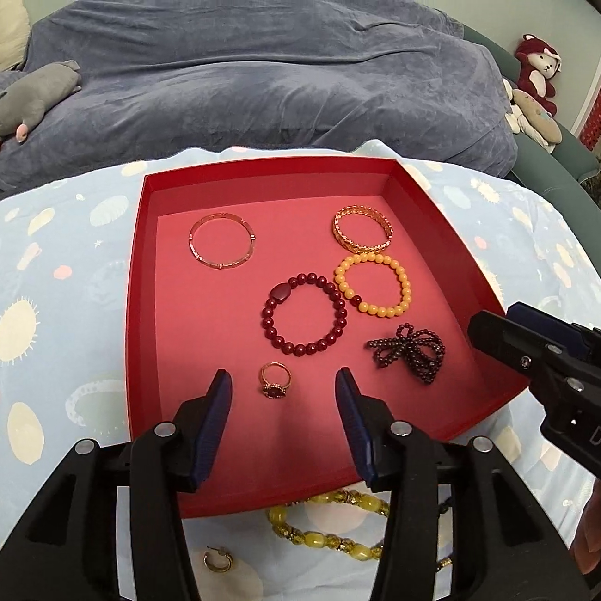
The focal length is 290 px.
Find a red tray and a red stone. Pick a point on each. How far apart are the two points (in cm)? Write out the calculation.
Red tray: at (142, 296), depth: about 16.7 cm
Red stone: at (275, 380), depth: about 17.5 cm
Offset in the image plane: about 10.0 cm
Depth offset = 17.5 - 16.7 = 0.8 cm
Total distance = sqrt(offset in the image plane^2 + depth offset^2) = sqrt(10.0^2 + 0.8^2) = 10.0 cm
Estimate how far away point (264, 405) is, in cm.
16.6
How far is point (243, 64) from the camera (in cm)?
69.4
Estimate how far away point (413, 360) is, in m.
0.184
